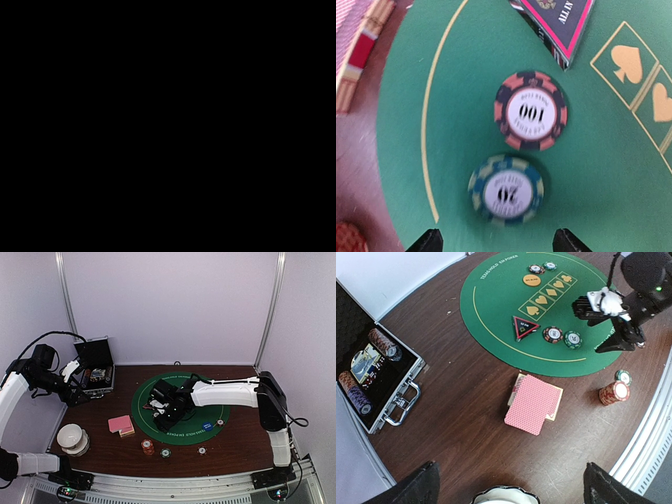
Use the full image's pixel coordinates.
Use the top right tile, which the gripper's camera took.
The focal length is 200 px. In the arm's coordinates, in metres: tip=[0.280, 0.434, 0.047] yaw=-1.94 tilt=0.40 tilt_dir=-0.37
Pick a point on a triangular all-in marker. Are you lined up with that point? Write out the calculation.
Triangular all-in marker: pixel (555, 19)
Going straight down, the gripper lands at: (497, 222)
Error right in the image ≈ 0.038 m
Error up in the image ≈ 0.124 m
Image right, in the arm's axes = (cos(yaw), sin(yaw)) = (cos(-1.94), sin(-1.94)) = (-0.361, -0.933)
Image up, in the arm's axes = (-sin(yaw), cos(yaw)) = (0.933, -0.361)
Move = error right × image right + error up × image up = 0.038 × (-0.361, -0.933) + 0.124 × (0.933, -0.361) = (0.102, -0.080) m
Goal = tip + move = (0.280, 0.434) + (0.102, -0.080) = (0.382, 0.354) m
Length of the move = √(0.102² + (-0.080)²) = 0.130 m
Lined up (within 0.02 m)? 0.130 ≥ 0.02, so no
